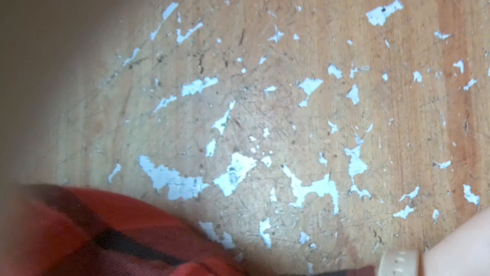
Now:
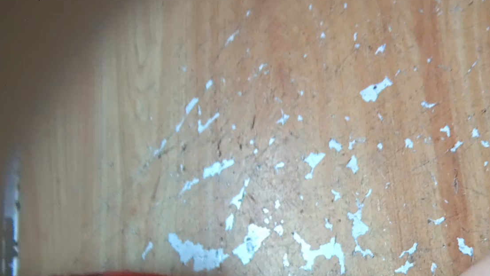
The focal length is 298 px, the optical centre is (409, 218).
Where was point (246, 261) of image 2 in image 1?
[228, 192]
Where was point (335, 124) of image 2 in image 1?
[335, 47]
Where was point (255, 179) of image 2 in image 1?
[242, 102]
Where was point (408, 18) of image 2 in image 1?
out of view
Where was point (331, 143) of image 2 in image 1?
[330, 69]
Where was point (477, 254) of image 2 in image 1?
[484, 203]
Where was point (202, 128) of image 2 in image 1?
[181, 38]
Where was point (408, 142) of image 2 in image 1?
[417, 75]
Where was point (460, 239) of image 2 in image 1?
[466, 186]
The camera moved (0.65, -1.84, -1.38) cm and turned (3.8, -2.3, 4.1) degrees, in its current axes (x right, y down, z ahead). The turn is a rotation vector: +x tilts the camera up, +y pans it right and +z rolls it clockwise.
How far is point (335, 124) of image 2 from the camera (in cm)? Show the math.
Match in image 1: (335, 47)
Lens distortion: small, but non-square pixels can throw off triangulation
Depth by eye ≈ 18.0 cm
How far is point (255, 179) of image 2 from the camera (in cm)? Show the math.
Match in image 1: (242, 102)
Lens distortion: small, but non-square pixels can throw off triangulation
Depth by eye ≈ 17.9 cm
